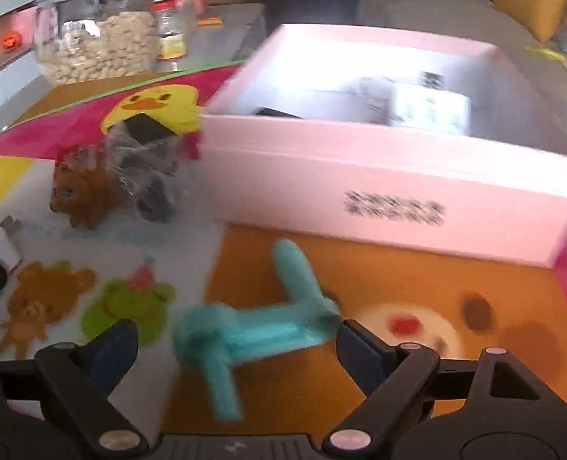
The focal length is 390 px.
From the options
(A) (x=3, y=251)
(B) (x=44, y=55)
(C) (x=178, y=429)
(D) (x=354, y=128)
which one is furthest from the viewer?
(B) (x=44, y=55)

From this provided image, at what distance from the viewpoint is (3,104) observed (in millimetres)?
1812

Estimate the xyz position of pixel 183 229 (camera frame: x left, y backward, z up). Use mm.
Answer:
(58, -223, 0)

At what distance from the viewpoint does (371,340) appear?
0.11 meters

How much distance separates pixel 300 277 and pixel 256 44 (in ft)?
3.55

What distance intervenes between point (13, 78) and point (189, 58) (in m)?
1.83

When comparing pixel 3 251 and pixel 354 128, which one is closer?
pixel 354 128

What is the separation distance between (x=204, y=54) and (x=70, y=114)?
583 mm

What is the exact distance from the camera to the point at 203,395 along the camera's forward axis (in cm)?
14.7

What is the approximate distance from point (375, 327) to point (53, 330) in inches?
6.22

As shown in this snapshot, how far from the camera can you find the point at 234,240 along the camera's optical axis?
0.21 metres

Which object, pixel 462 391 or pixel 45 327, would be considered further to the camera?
pixel 45 327

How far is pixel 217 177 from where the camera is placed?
204 mm

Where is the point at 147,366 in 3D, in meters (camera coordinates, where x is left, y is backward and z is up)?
(0.059, -0.157, -0.060)

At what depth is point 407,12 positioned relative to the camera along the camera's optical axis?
1066 mm

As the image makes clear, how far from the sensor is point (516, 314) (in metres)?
0.17

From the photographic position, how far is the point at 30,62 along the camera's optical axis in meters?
1.97

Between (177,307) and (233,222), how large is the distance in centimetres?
6.3

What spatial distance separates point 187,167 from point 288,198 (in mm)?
103

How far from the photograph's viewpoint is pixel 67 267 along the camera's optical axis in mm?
202

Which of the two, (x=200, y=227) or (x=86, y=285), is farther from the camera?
(x=200, y=227)

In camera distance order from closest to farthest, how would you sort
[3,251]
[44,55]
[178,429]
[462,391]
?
[462,391] < [178,429] < [3,251] < [44,55]

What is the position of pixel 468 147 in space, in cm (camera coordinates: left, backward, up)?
(-8.4, -15.9, 3.7)
